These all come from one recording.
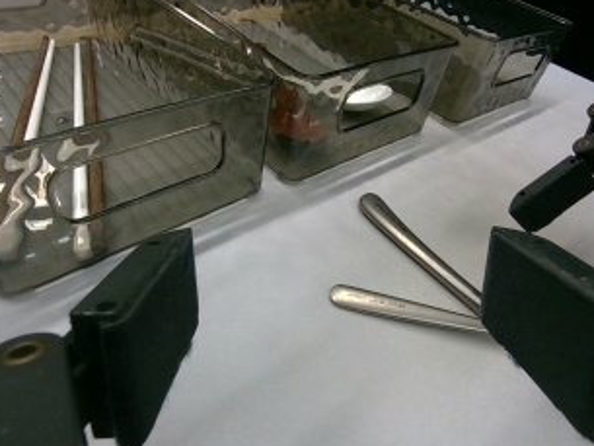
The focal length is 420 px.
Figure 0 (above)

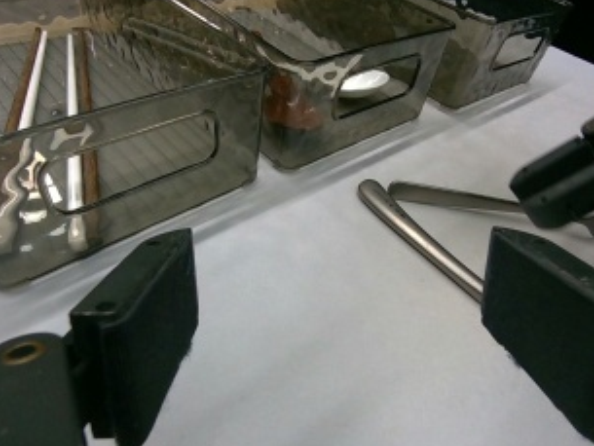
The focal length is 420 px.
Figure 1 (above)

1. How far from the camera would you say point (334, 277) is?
Approximately 22.4 cm
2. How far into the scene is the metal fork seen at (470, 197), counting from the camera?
Approximately 27.8 cm
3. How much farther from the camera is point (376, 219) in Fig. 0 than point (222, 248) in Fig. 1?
3.5 cm
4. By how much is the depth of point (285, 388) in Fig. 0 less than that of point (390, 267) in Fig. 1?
5.1 cm
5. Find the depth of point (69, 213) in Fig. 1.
Approximately 18.7 cm
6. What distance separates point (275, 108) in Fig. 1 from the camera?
Approximately 25.2 cm
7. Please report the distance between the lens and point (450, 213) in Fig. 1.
Approximately 27.3 cm
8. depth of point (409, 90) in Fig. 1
Approximately 31.1 cm
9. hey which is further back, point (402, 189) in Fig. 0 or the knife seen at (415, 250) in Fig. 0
Point (402, 189) in Fig. 0
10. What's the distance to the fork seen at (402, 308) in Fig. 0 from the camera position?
Approximately 21.8 cm
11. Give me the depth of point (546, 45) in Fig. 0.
Approximately 38.3 cm
